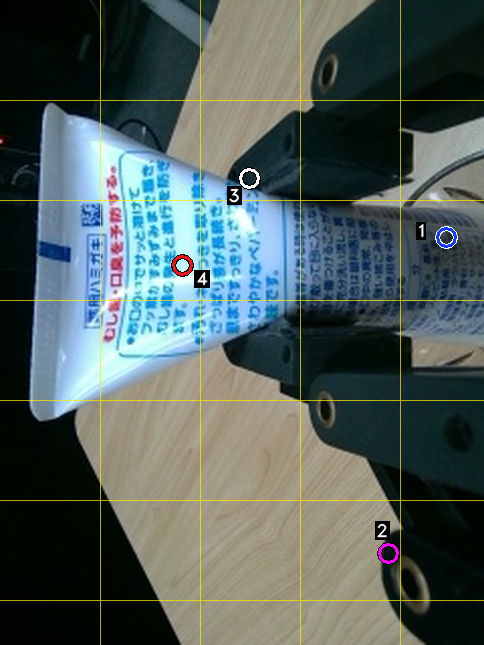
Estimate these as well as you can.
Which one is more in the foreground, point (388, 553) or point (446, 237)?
For point (388, 553) versus point (446, 237), closer to the camera is point (388, 553).
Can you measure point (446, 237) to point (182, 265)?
The actual distance between point (446, 237) and point (182, 265) is close to 2.2 inches.
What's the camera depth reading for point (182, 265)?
Measured from the camera, point (182, 265) is 3.3 inches away.
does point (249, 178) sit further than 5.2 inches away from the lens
No
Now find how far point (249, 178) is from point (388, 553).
Straight-line distance, point (388, 553) to point (249, 178): 2.8 inches.
